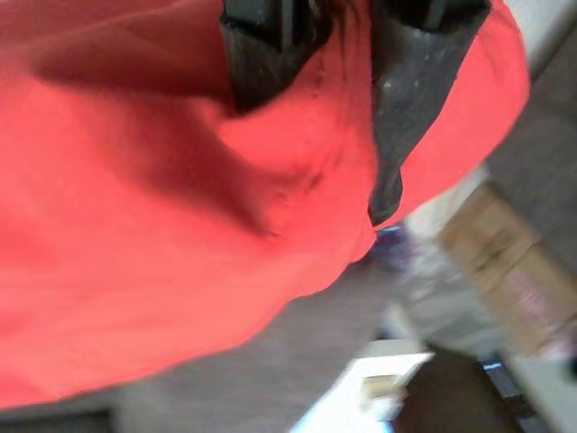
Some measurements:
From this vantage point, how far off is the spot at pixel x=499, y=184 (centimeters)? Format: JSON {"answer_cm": 81}
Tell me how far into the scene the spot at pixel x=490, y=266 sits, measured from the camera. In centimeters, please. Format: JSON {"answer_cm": 96}
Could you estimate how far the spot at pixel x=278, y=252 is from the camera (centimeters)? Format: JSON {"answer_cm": 6}
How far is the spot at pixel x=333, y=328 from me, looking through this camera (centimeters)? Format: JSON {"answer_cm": 35}
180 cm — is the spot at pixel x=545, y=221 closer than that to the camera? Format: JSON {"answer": true}
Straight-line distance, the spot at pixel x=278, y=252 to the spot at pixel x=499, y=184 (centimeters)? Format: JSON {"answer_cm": 89}
